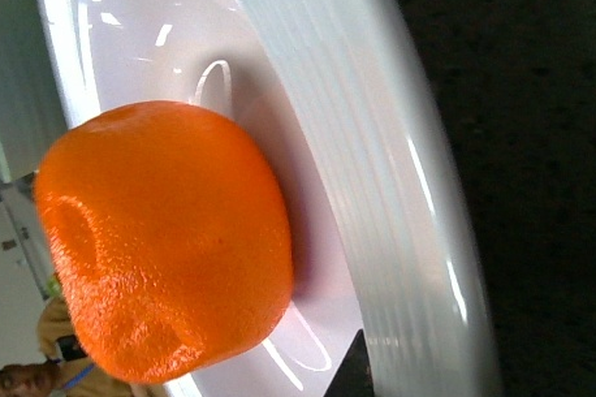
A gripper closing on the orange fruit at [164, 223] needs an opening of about 5.8 cm.
